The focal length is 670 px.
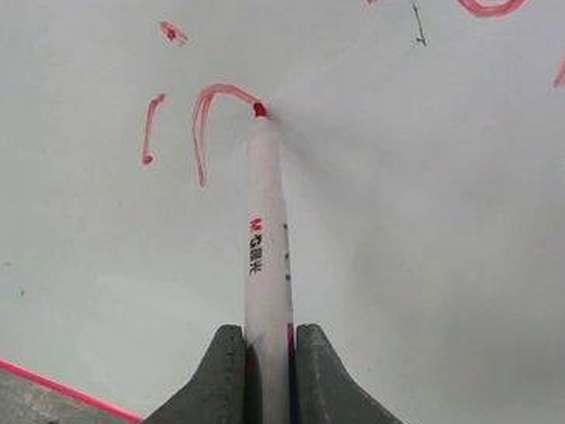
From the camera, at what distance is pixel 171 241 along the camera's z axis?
9.08 inches

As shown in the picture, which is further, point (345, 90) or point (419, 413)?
point (419, 413)

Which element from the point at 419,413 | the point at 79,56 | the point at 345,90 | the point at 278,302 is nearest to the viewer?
the point at 278,302

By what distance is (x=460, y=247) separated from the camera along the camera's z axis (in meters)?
0.191

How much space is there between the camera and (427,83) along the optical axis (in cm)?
16.4

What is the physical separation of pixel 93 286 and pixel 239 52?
0.128 meters

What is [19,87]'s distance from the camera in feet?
0.682

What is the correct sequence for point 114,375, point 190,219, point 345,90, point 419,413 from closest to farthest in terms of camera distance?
point 345,90, point 190,219, point 419,413, point 114,375

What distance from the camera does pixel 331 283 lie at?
0.218 meters

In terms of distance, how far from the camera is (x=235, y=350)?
121 mm

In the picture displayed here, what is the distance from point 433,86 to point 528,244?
0.054 meters

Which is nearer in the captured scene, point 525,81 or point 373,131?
point 525,81

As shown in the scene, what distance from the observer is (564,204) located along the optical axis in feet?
0.565

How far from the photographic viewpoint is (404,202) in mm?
188

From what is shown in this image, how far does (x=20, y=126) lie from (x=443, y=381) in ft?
0.543

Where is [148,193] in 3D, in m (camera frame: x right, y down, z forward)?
(-0.044, -0.006, 0.220)

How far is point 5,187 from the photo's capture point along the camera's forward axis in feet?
0.789

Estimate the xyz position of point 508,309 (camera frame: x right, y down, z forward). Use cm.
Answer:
(6.8, 3.0, 20.0)

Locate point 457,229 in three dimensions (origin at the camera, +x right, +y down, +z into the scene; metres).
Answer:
(0.049, 0.005, 0.188)

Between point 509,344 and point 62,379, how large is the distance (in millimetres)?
210

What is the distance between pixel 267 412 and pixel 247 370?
15 mm

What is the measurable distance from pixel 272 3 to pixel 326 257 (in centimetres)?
8.1

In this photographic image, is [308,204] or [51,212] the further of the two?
[51,212]
